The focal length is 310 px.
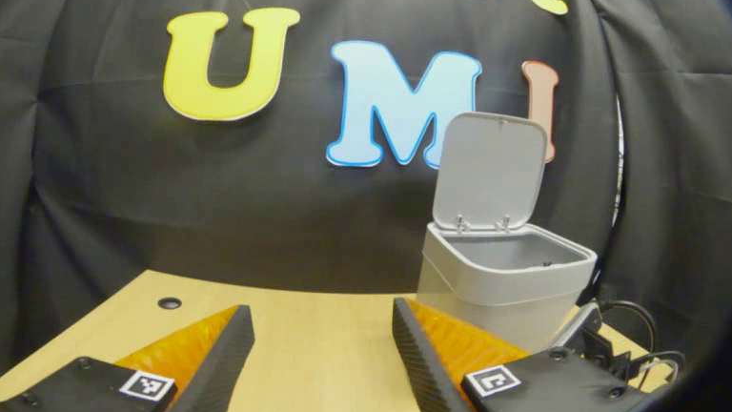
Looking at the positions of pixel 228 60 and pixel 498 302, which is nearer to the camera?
pixel 498 302

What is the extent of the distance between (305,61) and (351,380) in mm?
769

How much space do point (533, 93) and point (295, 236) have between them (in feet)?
2.589

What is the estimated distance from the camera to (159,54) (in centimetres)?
54.8

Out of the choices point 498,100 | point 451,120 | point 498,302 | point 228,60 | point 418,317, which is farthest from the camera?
point 498,100

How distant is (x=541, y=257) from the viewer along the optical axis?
1.590ft

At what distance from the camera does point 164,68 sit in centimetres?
56.1

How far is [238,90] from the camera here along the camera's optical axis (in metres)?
0.617

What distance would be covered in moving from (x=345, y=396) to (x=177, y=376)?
17.85 inches

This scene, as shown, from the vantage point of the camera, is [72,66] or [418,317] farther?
[72,66]

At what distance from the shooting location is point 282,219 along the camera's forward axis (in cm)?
72.4

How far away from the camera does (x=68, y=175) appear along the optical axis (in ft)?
1.822

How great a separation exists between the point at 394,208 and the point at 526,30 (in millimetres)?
760

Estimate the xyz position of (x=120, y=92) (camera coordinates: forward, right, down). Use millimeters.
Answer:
(546, -629, -317)

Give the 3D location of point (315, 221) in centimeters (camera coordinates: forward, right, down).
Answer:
(74.2, -12.4, 4.5)

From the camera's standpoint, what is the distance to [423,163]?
2.446 feet

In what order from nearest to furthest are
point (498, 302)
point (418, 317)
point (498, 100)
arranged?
point (418, 317) < point (498, 302) < point (498, 100)

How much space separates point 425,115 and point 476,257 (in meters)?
0.392

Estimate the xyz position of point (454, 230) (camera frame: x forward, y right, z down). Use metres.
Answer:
(0.522, 0.156, 0.051)

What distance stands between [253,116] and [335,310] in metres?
0.566

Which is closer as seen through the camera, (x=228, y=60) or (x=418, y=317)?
(x=418, y=317)

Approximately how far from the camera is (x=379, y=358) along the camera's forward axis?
53.6 centimetres

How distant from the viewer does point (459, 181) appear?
0.501 meters
